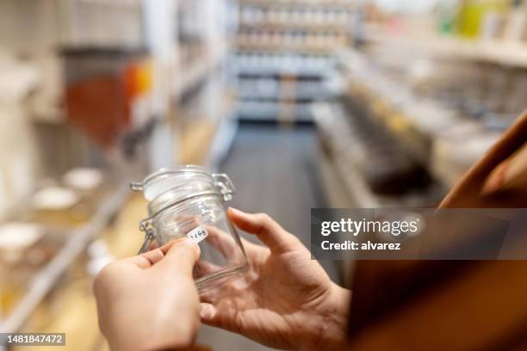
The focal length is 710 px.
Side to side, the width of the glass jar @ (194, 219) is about 9.6 cm.
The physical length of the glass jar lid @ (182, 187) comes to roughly 8.5 cm.
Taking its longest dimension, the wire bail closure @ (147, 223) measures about 9.3 cm.
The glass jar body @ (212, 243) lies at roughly 60.8 cm from the camera.
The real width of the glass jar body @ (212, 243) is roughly 7.8 cm.
